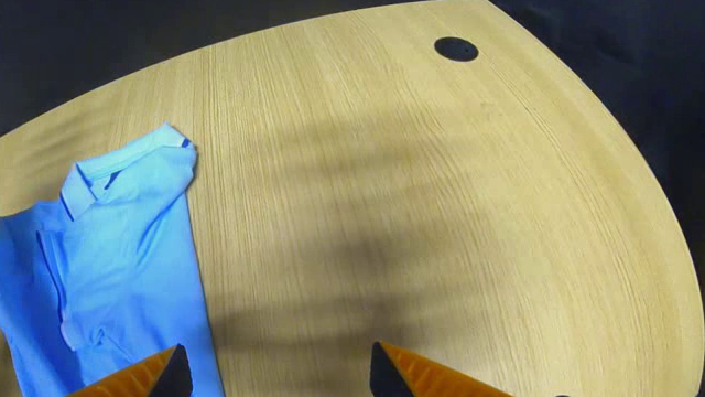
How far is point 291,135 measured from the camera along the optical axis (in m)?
0.340

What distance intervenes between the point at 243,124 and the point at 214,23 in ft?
0.674

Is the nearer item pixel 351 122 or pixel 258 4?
pixel 351 122

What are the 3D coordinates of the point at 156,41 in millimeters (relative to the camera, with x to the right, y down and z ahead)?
(-262, -259, 396)

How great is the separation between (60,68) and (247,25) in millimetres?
297

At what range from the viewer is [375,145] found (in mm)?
325

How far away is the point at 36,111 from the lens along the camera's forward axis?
15.99 inches

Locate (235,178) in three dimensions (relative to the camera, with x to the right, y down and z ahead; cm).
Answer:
(-10.9, -2.2, 31.6)

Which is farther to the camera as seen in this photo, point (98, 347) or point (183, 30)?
point (183, 30)

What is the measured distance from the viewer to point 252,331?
0.784 ft

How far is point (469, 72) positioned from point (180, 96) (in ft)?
1.175

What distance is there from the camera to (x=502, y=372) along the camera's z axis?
8.34 inches

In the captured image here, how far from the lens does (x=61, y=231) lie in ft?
0.918

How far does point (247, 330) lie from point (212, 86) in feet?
1.085

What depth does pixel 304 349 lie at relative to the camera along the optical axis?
23.1cm

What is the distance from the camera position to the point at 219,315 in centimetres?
24.6

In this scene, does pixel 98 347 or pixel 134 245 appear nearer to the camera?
pixel 98 347

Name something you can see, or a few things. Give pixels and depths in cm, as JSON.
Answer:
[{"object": "shirt", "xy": [115, 261], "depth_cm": 26.7}, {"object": "table", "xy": [445, 240], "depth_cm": 27.0}]
